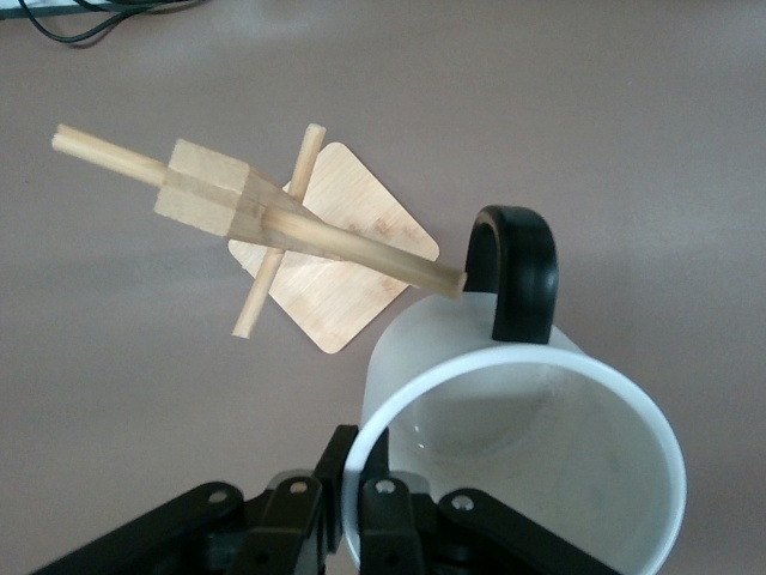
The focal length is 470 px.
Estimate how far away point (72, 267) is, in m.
0.483
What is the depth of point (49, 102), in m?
0.477
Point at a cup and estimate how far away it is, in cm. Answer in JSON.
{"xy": [491, 404], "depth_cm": 20.0}
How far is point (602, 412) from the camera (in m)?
0.159
